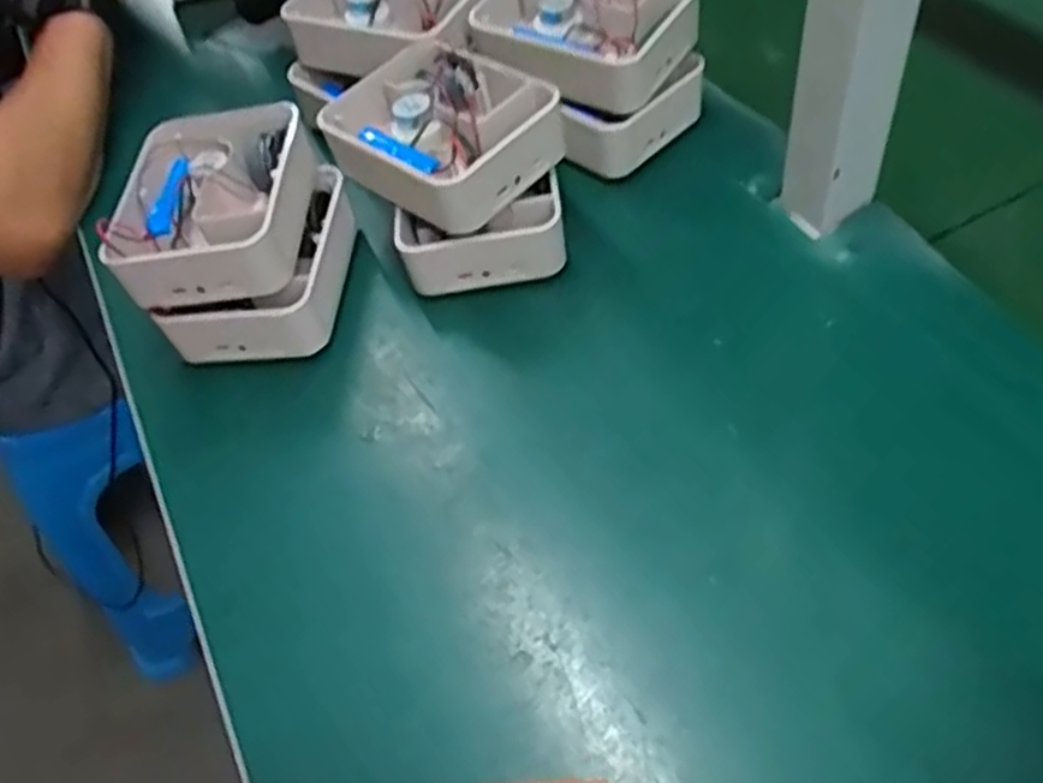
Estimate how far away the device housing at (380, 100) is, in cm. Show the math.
Opposite edges: (373, 192), (518, 70)
Real size ≈ 11.6 cm
Apparent size = √((518 - 373)² + (192 - 70)²) = 189 px
Focal length ≈ 890 px
Depth = focal length × real size / apparent size = 890 × 11.6 / 189 = 54.6 cm
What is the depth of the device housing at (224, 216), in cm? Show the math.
Opposite edges: (98, 233), (303, 233)
Real size ≈ 12.2 cm
Apparent size = 303 - 98 = 205 px
Depth = focal length × real size / apparent size = 890 × 12.2 / 205 = 53.0 cm
